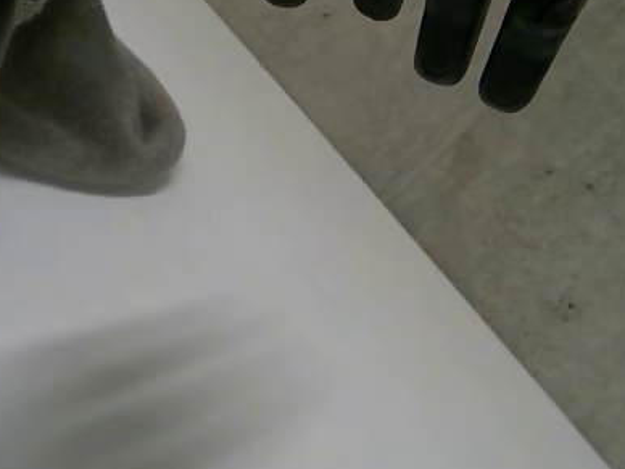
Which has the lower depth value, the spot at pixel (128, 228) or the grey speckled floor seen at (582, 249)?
That would be the spot at pixel (128, 228).
